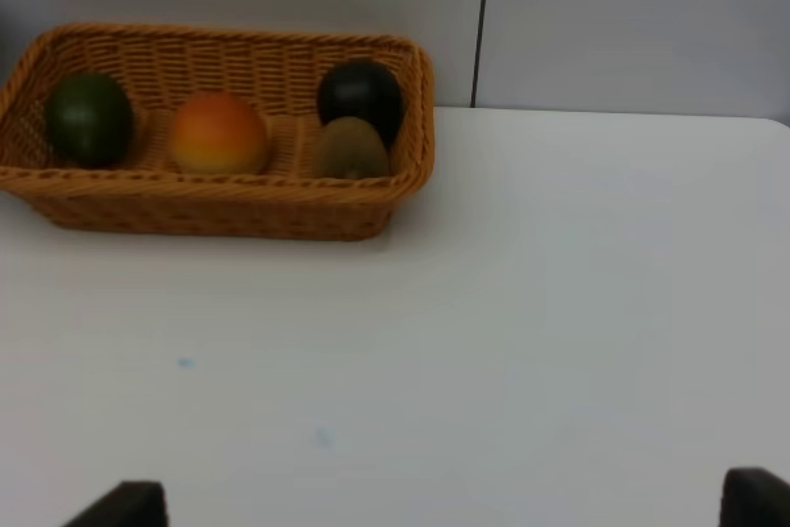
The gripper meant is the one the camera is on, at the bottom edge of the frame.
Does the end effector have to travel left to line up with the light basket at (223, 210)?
Yes
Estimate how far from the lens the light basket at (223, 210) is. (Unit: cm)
47.2 centimeters.
